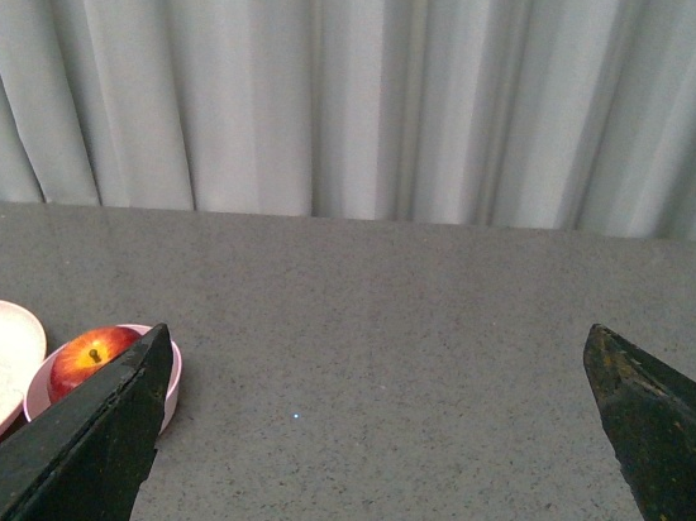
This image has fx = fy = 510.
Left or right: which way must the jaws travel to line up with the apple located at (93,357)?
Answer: left
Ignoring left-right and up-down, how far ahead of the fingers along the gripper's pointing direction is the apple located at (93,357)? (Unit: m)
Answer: 0.210
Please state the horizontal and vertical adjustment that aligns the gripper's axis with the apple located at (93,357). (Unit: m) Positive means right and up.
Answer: (-0.192, -0.217)
